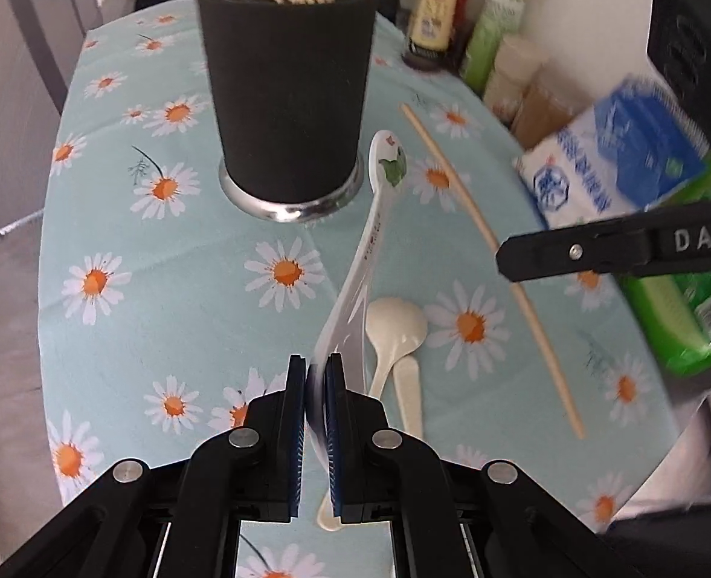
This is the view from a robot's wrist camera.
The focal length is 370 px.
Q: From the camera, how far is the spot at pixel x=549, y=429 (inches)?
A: About 8.9 inches from the camera.
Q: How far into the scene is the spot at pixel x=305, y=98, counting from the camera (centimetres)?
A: Somewhere near 18.8 centimetres.
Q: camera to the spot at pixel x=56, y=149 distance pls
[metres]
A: That's 0.287 metres.
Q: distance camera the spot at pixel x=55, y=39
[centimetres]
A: Somewhere near 66.9 centimetres.
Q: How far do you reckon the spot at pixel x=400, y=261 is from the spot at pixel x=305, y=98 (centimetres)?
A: Straight line: 13.3 centimetres.
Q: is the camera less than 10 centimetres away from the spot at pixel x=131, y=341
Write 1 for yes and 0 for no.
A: 0
